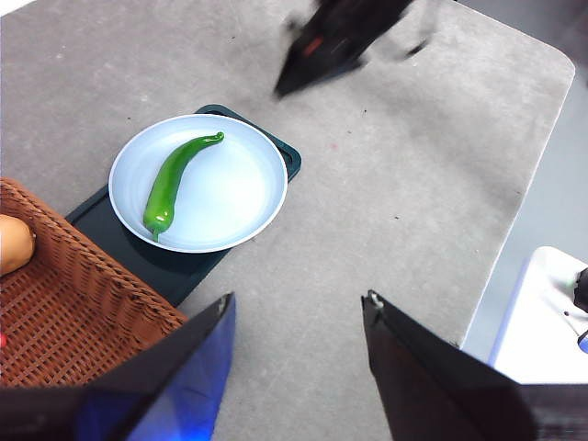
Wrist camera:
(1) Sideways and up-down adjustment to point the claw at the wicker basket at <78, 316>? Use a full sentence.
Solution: You point straight at the wicker basket after moving 0.21 m left and 0.16 m down.
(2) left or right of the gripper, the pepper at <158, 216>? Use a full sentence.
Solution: In this image, the pepper sits on the gripper's left.
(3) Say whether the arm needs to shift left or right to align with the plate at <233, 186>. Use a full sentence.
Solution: The plate at <233, 186> lies to the gripper's left.
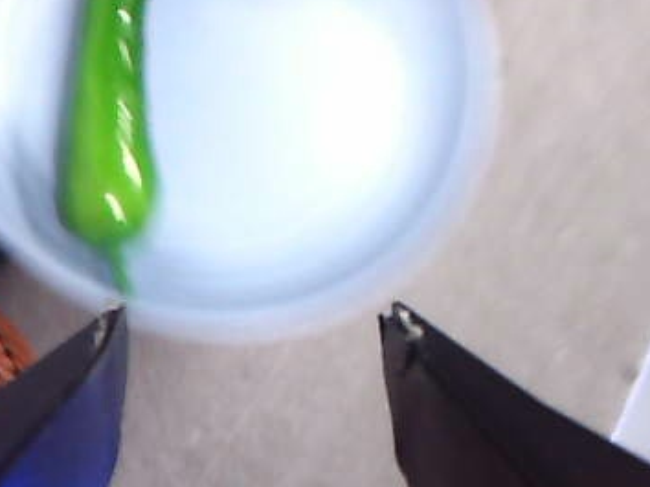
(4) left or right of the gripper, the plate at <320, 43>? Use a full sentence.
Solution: In this image, the plate sits on the gripper's right.
